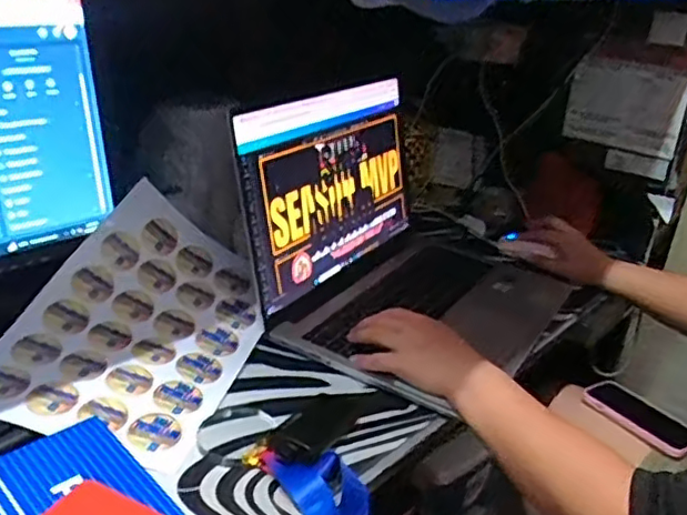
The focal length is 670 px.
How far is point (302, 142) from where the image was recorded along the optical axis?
2.521 ft

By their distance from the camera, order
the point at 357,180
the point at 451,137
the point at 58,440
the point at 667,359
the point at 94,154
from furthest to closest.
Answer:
the point at 667,359 > the point at 451,137 > the point at 357,180 > the point at 94,154 > the point at 58,440

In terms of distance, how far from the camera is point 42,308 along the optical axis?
2.207 ft

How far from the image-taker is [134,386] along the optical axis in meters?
0.62

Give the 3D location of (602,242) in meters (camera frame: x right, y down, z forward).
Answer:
(0.409, -0.024, 1.039)

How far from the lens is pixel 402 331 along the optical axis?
675 mm

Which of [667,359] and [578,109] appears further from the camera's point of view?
[667,359]

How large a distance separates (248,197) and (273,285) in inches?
4.09

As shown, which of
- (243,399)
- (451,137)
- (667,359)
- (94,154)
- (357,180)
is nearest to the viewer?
(243,399)

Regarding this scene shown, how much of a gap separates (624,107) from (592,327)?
353mm

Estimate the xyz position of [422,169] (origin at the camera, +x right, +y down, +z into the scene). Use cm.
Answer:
(13.5, -15.0, 114.1)

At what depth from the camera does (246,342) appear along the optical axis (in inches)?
28.00

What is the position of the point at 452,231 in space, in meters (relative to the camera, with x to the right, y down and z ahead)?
(0.169, -0.040, 1.034)

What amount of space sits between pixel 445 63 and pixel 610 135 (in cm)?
27.5

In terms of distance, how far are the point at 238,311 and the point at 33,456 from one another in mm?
267

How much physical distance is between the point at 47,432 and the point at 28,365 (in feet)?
0.28

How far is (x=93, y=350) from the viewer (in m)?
0.65

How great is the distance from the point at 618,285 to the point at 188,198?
56.9 centimetres

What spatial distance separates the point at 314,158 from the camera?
2.590 feet

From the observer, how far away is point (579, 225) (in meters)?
1.05

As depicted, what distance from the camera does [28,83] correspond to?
2.133 ft

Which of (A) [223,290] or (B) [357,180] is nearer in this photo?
(A) [223,290]
